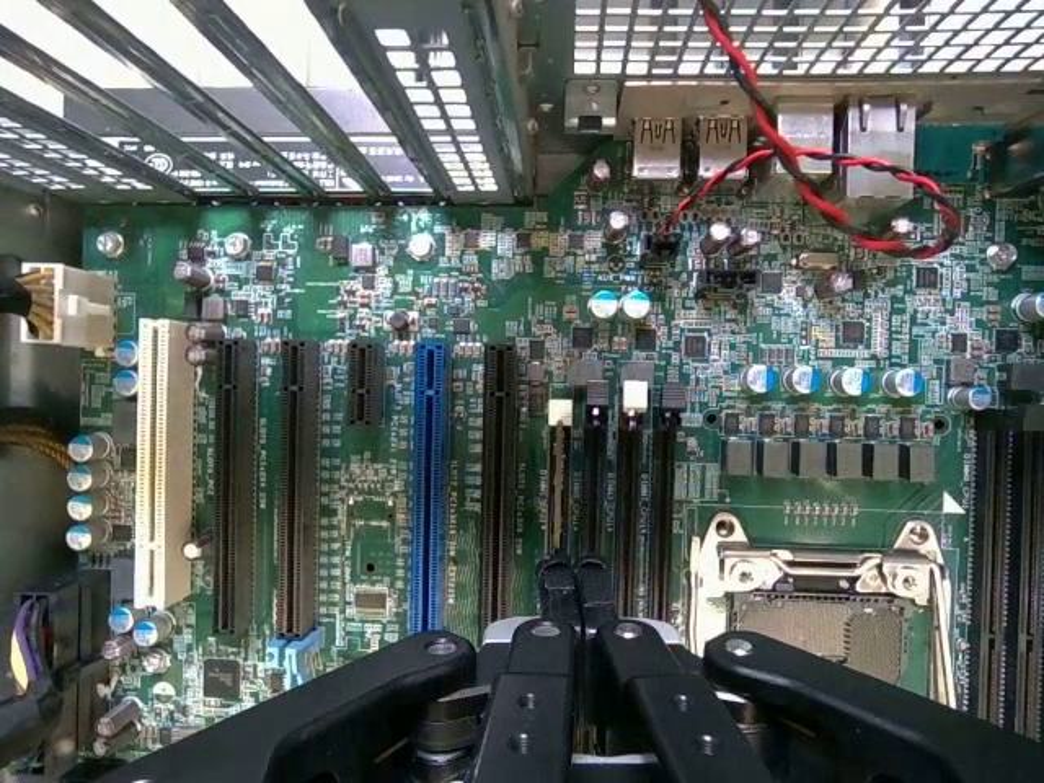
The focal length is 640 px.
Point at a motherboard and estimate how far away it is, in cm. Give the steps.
Location: (364, 408)
Opposite edges: (110, 465), (969, 415)
Size in the image = √((969 − 110)² + (465 − 415)²) = 860 px
True size ≈ 26.2 cm
Distance from the camera = focal length × true size ÷ size in the image = 640 × 26.2 ÷ 860 = 19.5 cm
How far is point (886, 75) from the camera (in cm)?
15.2
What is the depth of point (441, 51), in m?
0.106
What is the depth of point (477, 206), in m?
0.197
